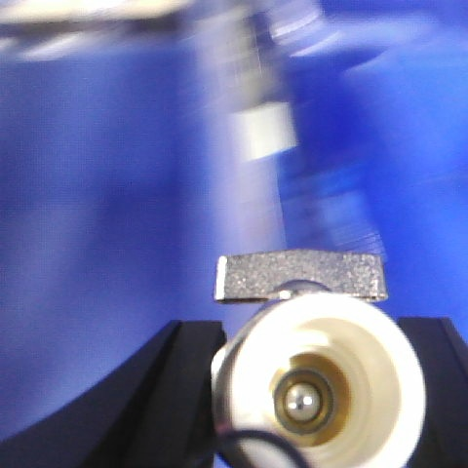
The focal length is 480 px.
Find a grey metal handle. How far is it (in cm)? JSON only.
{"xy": [300, 276], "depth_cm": 11.4}
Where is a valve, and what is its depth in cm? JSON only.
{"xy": [317, 391], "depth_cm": 9.5}
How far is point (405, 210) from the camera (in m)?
0.471
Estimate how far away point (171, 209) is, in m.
0.455
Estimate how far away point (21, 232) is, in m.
0.402
